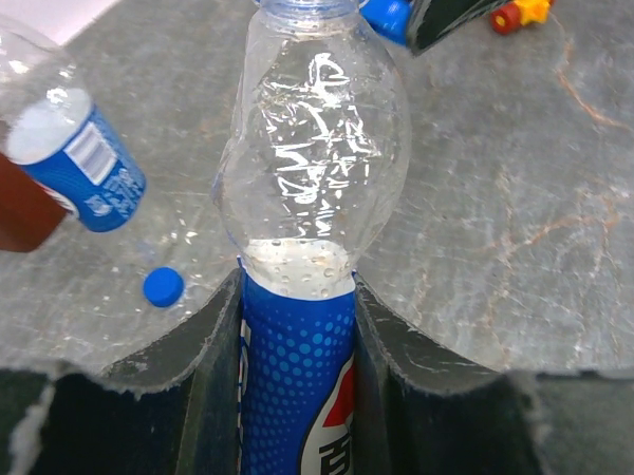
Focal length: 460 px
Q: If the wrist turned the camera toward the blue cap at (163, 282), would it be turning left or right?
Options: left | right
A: left
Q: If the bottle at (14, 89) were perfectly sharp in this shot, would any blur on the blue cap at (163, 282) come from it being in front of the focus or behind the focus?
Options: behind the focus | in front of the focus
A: behind the focus
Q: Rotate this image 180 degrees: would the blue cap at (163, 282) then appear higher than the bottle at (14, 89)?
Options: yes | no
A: yes
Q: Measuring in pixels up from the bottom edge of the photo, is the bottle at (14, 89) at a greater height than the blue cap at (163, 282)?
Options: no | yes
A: yes
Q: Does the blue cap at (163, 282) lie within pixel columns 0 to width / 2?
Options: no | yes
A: yes
